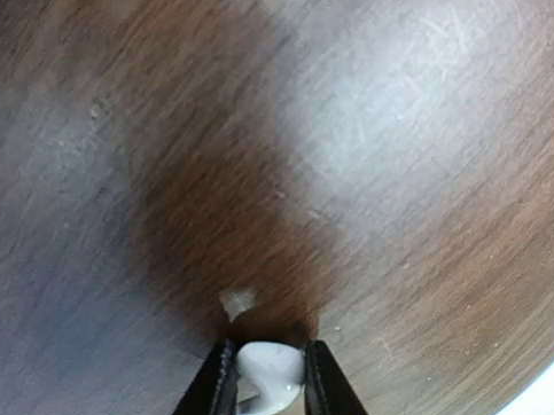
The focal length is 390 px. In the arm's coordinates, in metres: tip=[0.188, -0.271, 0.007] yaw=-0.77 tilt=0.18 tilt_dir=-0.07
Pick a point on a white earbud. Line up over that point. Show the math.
White earbud: pixel (271, 377)
Where the gripper would land: (270, 357)
Gap right in the picture ~ -0.001 m
Gap up in the picture ~ 0.000 m
Picture right, in the arm's axes = (cos(yaw), sin(yaw)) = (cos(-0.77), sin(-0.77)) = (0.718, -0.696)
Picture up, in the arm's axes = (-sin(yaw), cos(yaw)) = (0.696, 0.718)
Move = gap right * picture right + gap up * picture up = -0.001 * (0.718, -0.696) + 0.000 * (0.696, 0.718) = (-0.001, 0.001) m
Goal = tip + move = (0.188, -0.271) + (-0.001, 0.001) = (0.187, -0.270) m
Length of the move = sqrt((-0.001)**2 + 0.001**2) = 0.001 m
Lined up before moving (within 0.02 m)? 0.001 < 0.02, so yes
